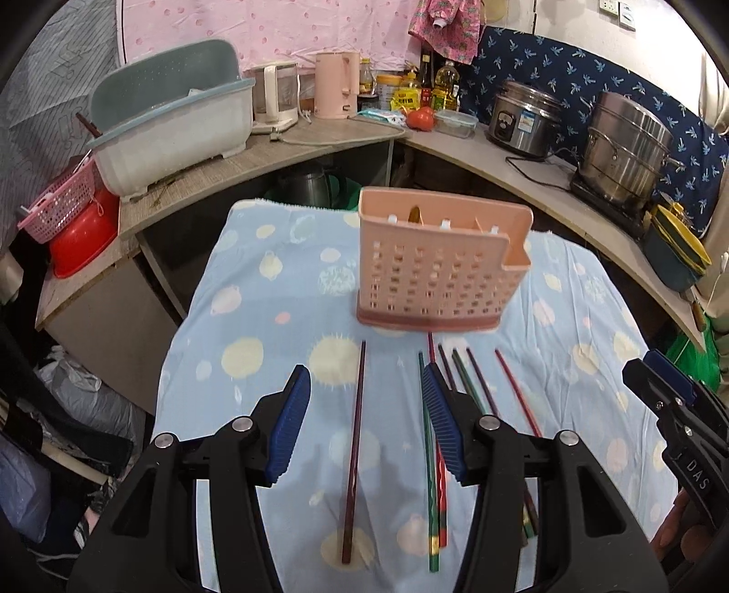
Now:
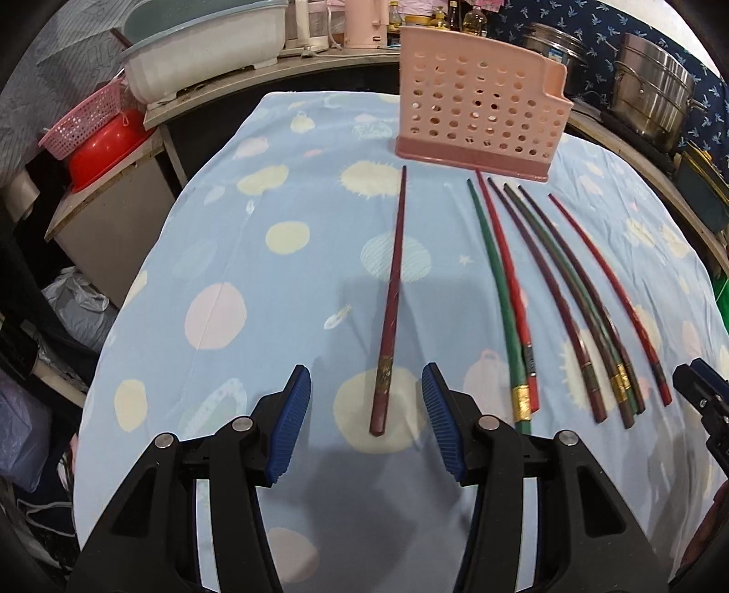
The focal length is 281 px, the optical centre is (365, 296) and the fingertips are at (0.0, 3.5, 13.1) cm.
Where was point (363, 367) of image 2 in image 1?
[335, 527]
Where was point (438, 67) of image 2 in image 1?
[396, 255]
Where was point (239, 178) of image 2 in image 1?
[222, 351]
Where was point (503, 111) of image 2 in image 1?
[458, 286]
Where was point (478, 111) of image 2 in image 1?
[434, 289]
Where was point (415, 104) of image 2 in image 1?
[373, 284]
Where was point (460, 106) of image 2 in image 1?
[416, 286]
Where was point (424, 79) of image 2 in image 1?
[382, 264]
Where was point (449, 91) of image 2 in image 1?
[406, 273]
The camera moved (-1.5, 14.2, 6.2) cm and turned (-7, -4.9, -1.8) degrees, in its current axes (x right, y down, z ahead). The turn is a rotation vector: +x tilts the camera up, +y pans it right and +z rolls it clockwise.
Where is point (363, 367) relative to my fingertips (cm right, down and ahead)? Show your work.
Match in image 1: (335, 527)
Lens distortion: too large to triangulate
Depth ≈ 14.4 cm
Right of the camera = (x - centre x) · depth / focal length = (363 - 365) · 14.4 / 281 = -0.1 cm
Down from the camera = (y - centre y) · depth / focal length = (367 - 296) · 14.4 / 281 = 3.6 cm
Offset = (right, down, depth) - fingertips = (-0.1, 3.6, 14.4) - (0.0, 3.5, 13.1) = (-0.1, 0.1, 1.3) cm
Would the fingertips close on that exact spot? maybe
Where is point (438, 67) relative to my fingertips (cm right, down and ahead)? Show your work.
Match in image 1: (396, 255)
Lens distortion: too large to triangulate
Depth ≈ 18.7 cm
Right of the camera ≈ 6.7 cm
Down from the camera ≈ -20.9 cm
Offset = (right, down, depth) - fingertips = (6.7, -20.9, 18.7) - (0.0, 3.5, 13.1) = (6.7, -24.4, 5.6) cm
Would the fingertips close on that exact spot? no
